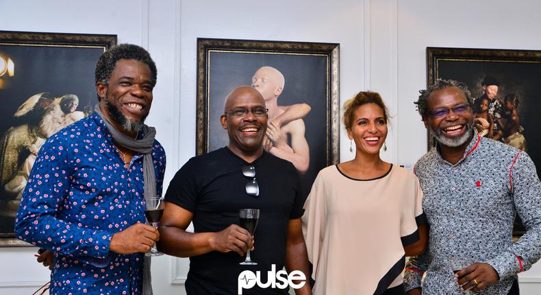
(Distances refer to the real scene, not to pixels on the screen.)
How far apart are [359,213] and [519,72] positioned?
95.2 inches

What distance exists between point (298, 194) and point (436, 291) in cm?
86

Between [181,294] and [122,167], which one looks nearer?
[122,167]

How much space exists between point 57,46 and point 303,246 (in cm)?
240

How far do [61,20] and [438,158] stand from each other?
2.84 meters

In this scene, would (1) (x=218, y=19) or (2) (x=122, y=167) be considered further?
(1) (x=218, y=19)

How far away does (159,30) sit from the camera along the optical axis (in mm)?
3898

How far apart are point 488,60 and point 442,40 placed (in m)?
0.40

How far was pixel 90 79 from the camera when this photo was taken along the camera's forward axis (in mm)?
3781

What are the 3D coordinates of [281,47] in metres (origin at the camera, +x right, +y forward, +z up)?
(0.09, 3.94, 0.76)

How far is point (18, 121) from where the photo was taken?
370cm

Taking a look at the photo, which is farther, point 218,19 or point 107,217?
point 218,19

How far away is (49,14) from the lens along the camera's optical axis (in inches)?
150

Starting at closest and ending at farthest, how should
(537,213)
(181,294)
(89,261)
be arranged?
(89,261)
(537,213)
(181,294)

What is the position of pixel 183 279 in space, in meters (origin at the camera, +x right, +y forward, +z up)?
(-0.64, 3.85, -0.98)

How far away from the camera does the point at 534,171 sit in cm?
258

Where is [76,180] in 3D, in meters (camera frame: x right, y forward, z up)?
(-0.79, 2.11, -0.13)

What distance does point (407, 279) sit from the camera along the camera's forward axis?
2.88 meters

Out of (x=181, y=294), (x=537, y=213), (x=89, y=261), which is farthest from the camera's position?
(x=181, y=294)

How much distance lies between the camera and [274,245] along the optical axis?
243 cm

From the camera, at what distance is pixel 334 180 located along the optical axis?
2.71 meters

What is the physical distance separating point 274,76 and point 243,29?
17.2 inches

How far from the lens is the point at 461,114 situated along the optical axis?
271cm
